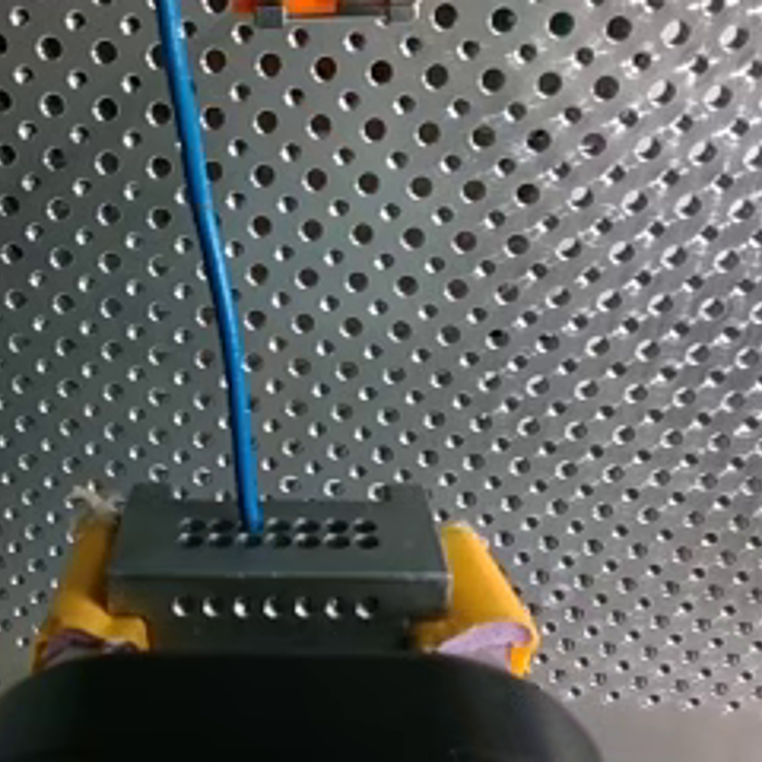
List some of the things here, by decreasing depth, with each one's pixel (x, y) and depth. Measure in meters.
- orange plastic part: [481, 595]; 0.129 m
- orange plastic part: [77, 604]; 0.127 m

